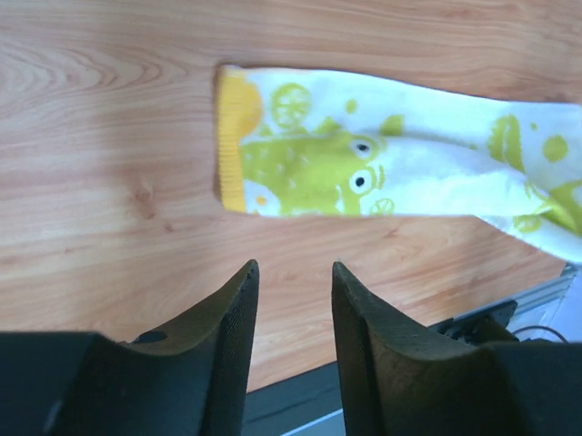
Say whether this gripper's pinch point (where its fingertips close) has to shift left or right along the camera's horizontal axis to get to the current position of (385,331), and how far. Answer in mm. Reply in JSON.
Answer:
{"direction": "right", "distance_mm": 20}

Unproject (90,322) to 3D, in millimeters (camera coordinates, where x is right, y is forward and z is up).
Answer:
(-183, 311, -90)

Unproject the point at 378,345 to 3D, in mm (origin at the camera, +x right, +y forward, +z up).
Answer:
(16, 68, -24)

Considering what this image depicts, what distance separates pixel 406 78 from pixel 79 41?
271 mm

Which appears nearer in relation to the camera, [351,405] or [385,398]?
[385,398]

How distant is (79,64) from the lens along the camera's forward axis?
22.5 centimetres

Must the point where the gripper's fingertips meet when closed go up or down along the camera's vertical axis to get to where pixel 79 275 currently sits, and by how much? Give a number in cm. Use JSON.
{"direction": "down", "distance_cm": 2.5}

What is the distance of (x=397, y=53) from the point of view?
324 millimetres

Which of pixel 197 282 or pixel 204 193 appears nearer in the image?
pixel 204 193

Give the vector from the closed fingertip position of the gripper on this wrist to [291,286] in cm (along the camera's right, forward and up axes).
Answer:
(-0.5, 25.3, -5.4)

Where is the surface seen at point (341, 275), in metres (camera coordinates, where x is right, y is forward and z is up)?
(0.016, 0.127, -0.020)

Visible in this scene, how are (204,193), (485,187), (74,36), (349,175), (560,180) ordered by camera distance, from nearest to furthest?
(74,36)
(204,193)
(349,175)
(485,187)
(560,180)

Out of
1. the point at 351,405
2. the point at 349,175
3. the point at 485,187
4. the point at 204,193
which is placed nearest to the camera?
the point at 351,405

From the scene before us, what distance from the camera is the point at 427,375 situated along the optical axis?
0.046 m

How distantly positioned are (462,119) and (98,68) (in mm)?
356

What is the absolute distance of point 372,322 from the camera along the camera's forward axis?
0.084 meters

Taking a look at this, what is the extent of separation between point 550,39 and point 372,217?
0.290 m

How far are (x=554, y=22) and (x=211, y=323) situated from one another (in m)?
0.503

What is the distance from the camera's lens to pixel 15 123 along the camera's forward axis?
0.224 meters

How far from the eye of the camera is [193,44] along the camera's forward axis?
248mm

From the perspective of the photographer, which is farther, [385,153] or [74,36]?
[385,153]

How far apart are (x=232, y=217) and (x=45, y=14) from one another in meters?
0.191

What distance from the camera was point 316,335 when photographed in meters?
0.465

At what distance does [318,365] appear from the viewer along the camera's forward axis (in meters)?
0.498

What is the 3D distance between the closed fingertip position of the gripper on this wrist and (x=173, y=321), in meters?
0.070

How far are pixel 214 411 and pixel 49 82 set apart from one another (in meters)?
0.242

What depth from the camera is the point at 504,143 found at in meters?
0.429
